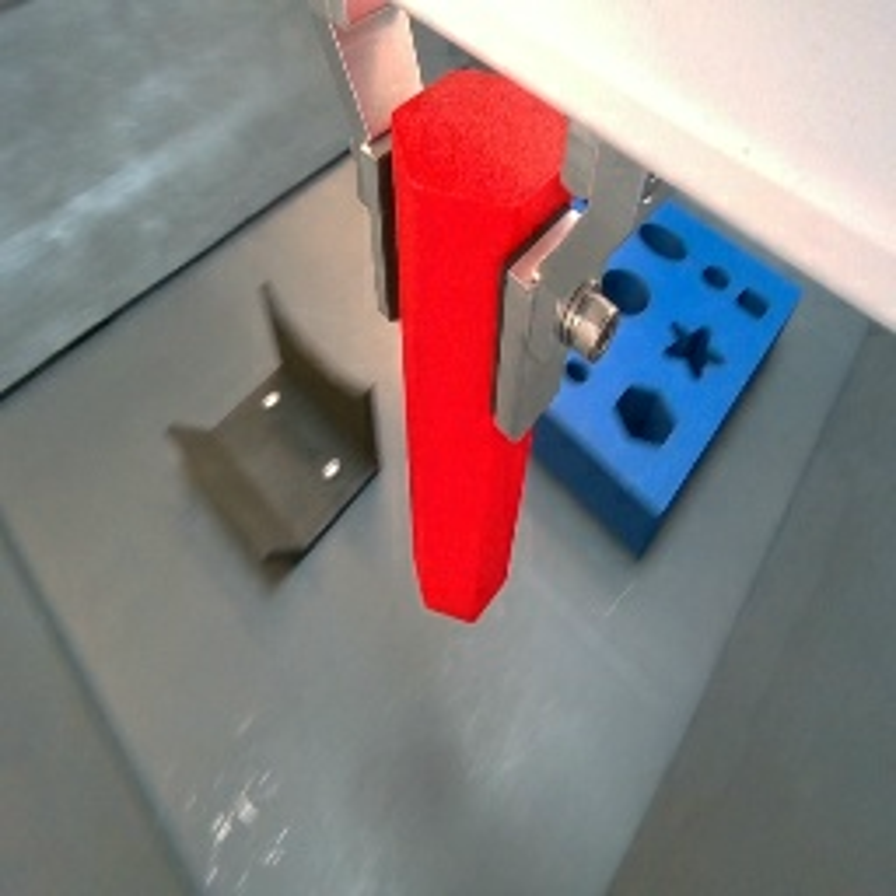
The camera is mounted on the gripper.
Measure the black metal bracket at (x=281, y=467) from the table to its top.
approx. 0.054 meters

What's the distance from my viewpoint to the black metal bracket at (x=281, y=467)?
approx. 0.424 meters

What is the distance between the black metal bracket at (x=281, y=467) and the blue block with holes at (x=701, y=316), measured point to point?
approx. 0.345 meters

